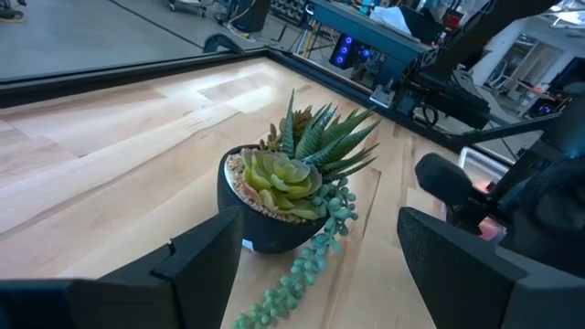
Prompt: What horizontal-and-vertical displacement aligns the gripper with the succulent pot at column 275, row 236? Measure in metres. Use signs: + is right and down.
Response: -0.025, +0.067

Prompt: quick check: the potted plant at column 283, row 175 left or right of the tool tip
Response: left

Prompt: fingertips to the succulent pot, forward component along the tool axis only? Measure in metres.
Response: 0.091

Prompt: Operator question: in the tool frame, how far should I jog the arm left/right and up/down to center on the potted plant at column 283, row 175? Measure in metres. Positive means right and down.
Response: -0.019, +0.024

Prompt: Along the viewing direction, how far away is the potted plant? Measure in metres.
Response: 0.216

